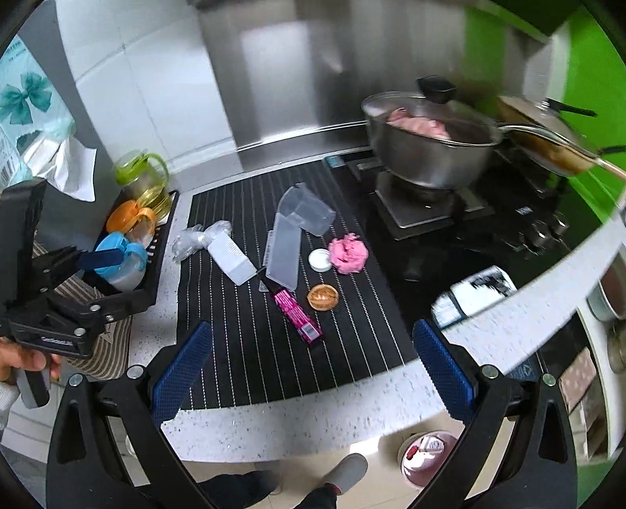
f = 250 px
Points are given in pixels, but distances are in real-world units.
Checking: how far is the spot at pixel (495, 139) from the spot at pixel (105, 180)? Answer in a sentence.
distance from the spot at pixel (495, 139) to the spot at pixel (105, 180) is roughly 72.0 cm
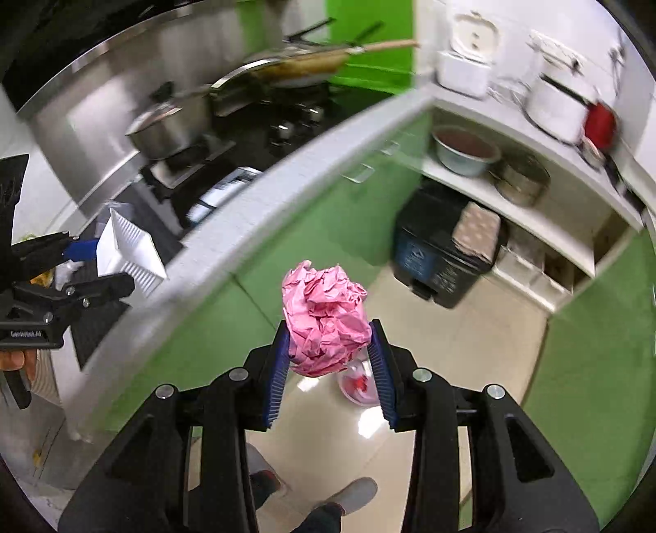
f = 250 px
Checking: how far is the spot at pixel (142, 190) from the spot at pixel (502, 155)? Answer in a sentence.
distance from the spot at pixel (142, 190) to the spot at pixel (502, 155) is roughly 128.2 cm
